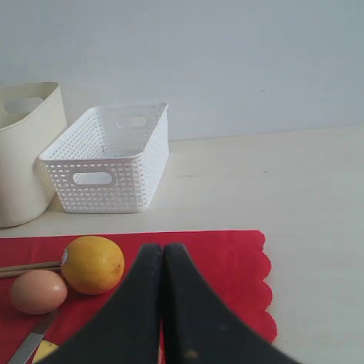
Q: How far must the arm move sideways so the gripper is aligned with the cloth at (237,261)? (in centimetres)
A: right: 8.2
Q: In the left-right direction, how far is the lemon at (93,264) from the fingers? (in centimetres)
A: left: 6.2
Q: How much approach distance remains between the fingertips and the lemon at (93,264)? (in centimetres) Number only.
A: 20.2
